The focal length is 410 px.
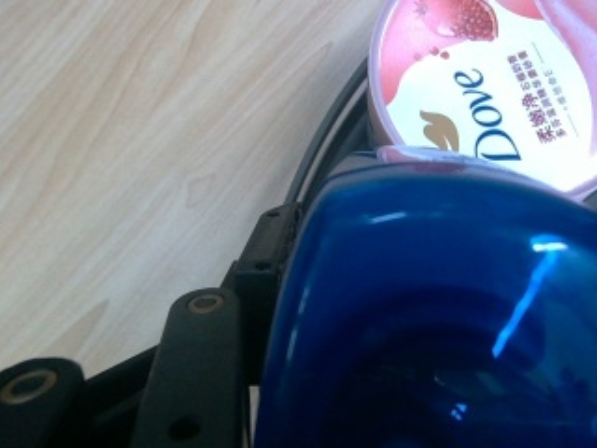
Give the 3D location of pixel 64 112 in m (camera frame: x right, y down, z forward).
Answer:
(-0.126, -0.060, 0.231)

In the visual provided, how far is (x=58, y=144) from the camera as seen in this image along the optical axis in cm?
22.9

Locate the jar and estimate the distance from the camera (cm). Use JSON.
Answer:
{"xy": [519, 84], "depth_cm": 12.6}

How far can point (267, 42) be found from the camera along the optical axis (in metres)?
0.22

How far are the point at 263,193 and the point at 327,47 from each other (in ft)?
0.28

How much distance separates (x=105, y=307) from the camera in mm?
215

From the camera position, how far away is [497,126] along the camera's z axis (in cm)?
12.5

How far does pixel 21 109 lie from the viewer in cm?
23.5

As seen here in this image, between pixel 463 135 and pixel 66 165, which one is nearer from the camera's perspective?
pixel 463 135

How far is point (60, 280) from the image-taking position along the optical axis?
8.67 inches

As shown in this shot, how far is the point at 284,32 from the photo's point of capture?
218 millimetres

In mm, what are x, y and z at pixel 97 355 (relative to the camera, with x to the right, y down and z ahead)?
(-100, 66, 213)

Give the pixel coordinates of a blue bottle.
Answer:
[472,316]

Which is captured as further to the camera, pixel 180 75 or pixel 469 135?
pixel 180 75

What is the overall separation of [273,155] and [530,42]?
0.12m

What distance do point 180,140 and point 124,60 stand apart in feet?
0.19

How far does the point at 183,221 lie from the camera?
21.4cm

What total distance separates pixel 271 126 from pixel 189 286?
0.302ft
